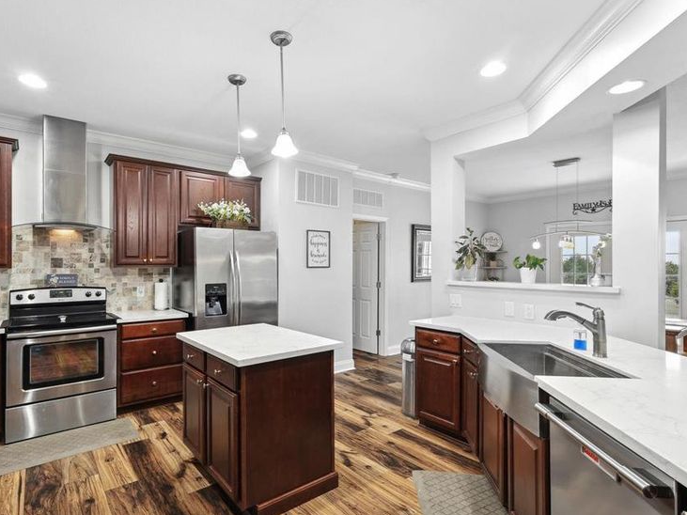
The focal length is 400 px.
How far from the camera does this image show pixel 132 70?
8.73ft

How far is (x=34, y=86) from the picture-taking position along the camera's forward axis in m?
2.83

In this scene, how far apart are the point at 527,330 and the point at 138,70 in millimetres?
3314

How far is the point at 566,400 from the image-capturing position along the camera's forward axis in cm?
153

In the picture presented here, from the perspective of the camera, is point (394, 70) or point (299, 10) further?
point (394, 70)

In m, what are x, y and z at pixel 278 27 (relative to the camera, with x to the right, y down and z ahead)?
(-0.37, -1.30, 2.26)

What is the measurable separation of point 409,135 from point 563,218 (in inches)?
169

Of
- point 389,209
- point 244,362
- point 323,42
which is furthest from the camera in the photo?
point 389,209

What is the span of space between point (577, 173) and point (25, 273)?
21.7ft

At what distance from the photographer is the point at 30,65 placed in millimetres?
2530

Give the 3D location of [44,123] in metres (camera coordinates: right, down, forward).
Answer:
(-2.65, -1.19, 3.38)

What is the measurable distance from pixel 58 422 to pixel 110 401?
1.30 ft

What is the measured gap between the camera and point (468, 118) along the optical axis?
3.65m

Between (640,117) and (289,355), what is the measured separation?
2753 millimetres

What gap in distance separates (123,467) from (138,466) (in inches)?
3.9

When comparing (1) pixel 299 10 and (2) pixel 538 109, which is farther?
(2) pixel 538 109

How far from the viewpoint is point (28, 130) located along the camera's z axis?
3.50m

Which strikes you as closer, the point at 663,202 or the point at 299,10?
the point at 299,10

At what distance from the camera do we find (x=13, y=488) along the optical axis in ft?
7.61

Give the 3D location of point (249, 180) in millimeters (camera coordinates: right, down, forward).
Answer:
(-1132, -914, 4728)

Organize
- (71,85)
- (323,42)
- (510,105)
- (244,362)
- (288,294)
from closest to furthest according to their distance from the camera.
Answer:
(244,362) → (323,42) → (71,85) → (510,105) → (288,294)

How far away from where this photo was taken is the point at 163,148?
429cm

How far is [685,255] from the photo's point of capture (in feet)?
19.5
